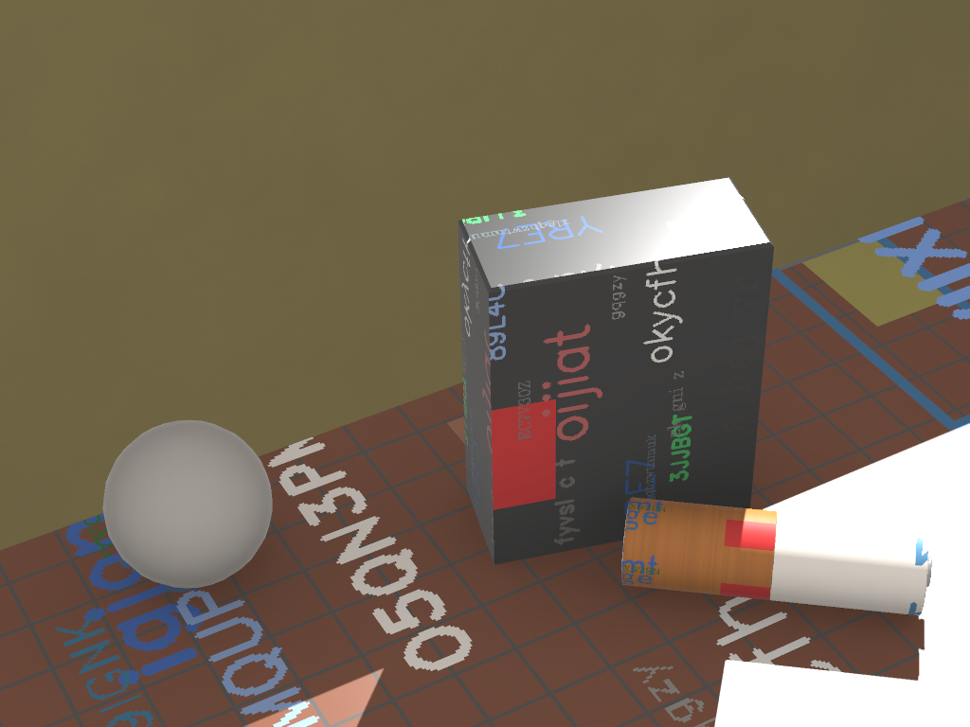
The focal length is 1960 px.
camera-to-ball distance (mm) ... 446
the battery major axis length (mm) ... 70
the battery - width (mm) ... 20
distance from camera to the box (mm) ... 444
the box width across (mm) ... 73
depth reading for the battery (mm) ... 451
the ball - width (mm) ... 39
